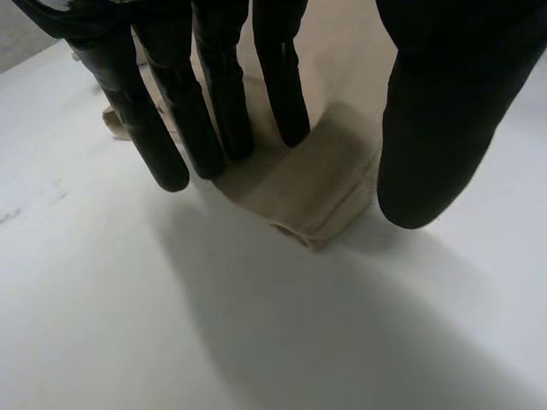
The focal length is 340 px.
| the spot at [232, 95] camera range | 5.7 in. |
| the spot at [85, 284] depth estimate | 6.6 in. |
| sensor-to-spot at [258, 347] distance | 4.7 in. |
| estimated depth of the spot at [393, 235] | 5.2 in. |
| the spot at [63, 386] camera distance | 5.3 in. |
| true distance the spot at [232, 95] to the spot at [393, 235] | 3.5 in. |
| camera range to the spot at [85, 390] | 5.1 in. |
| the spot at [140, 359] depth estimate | 5.1 in. |
